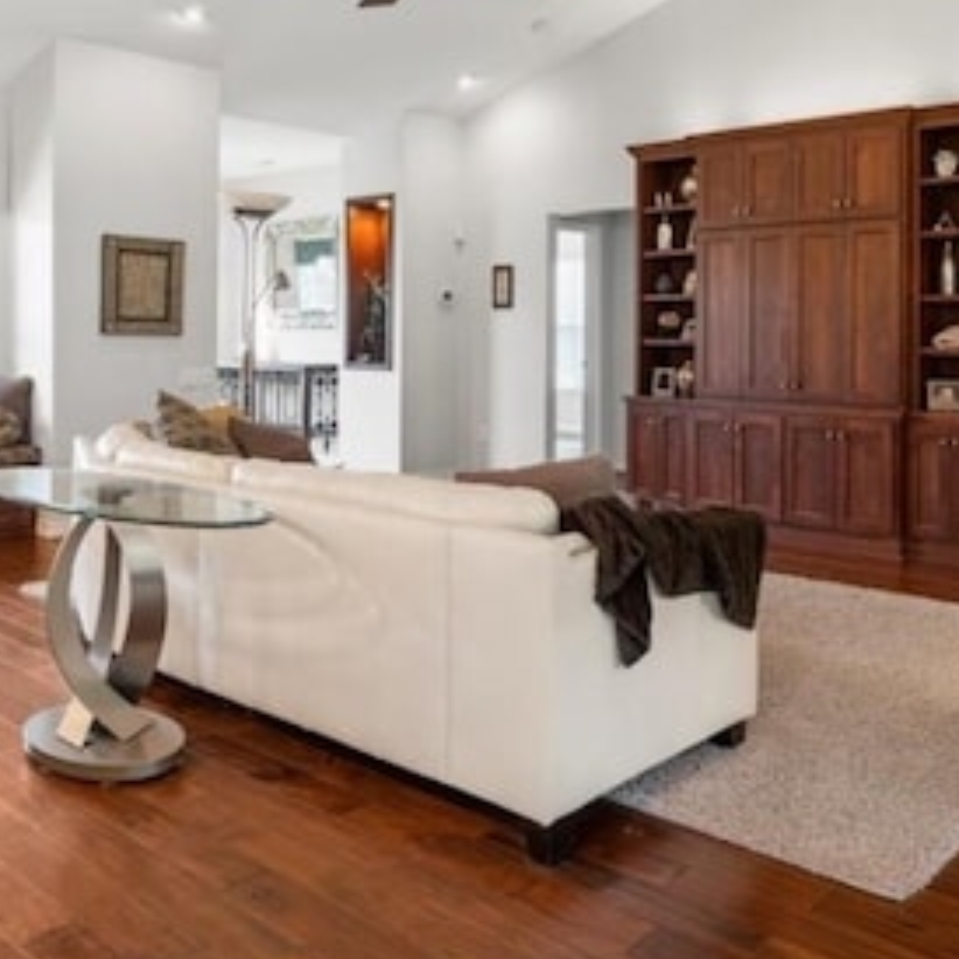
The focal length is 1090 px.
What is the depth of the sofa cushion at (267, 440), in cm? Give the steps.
Endpoints: (230, 433), (313, 454)
Real size ≈ 37.4 cm
Size in the image = √((313 - 230)² + (454 - 433)²) = 86 px
Distance = focal length · real size / size in the image = 1090 · 37.4 / 86 = 474.0 cm
